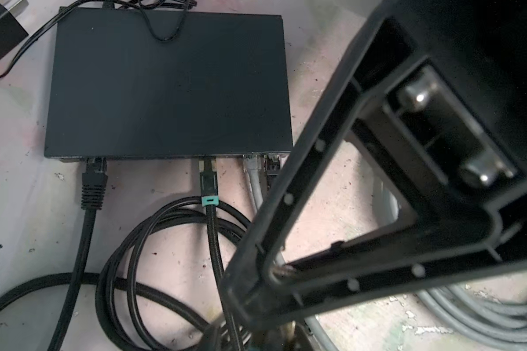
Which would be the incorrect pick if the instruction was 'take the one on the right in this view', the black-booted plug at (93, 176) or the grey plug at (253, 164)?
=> the black-booted plug
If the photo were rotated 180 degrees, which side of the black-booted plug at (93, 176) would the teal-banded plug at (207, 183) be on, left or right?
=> left
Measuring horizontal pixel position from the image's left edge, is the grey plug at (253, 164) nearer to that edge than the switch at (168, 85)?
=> no
